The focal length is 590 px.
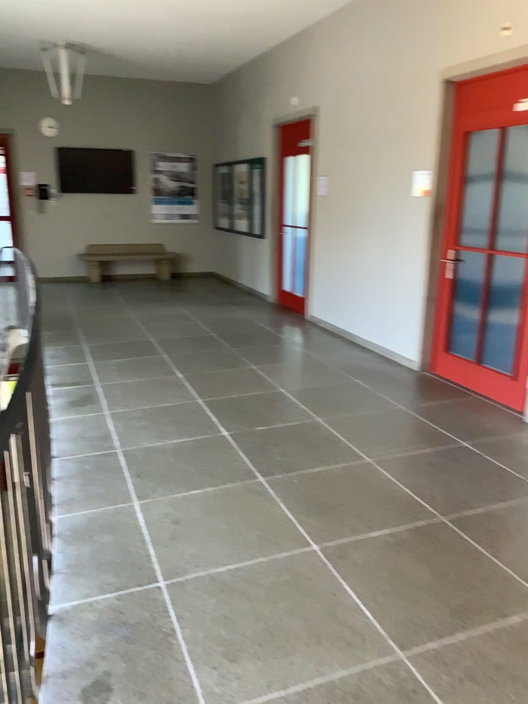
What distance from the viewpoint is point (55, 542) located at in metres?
2.61

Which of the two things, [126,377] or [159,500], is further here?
[126,377]

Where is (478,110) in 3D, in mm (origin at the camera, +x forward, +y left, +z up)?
(4324, -1592, 1729)

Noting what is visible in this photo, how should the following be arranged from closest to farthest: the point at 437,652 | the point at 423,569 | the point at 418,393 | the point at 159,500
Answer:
the point at 437,652
the point at 423,569
the point at 159,500
the point at 418,393

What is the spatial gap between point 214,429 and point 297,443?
0.57 metres

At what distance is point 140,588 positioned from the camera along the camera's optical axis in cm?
232

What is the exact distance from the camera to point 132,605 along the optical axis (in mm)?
2229

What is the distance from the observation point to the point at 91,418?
13.2ft

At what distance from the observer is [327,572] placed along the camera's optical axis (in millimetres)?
2434

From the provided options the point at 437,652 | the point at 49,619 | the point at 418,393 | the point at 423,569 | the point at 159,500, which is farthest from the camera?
the point at 418,393

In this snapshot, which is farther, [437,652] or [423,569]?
[423,569]

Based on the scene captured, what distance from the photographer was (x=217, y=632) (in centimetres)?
209

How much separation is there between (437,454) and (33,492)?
94.8 inches

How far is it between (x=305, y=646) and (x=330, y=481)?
4.06ft

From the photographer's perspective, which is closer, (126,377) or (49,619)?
(49,619)

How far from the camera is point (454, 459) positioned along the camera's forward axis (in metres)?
3.49

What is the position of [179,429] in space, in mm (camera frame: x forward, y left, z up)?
(3885, 558, -562)

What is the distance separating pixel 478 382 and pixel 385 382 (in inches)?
28.5

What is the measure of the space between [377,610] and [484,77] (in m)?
3.75

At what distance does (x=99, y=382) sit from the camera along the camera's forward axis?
4742 mm

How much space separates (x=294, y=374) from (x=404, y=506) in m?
2.15

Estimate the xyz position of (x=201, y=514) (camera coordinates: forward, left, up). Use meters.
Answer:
(2.86, 0.30, -0.83)

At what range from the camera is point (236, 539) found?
266 centimetres
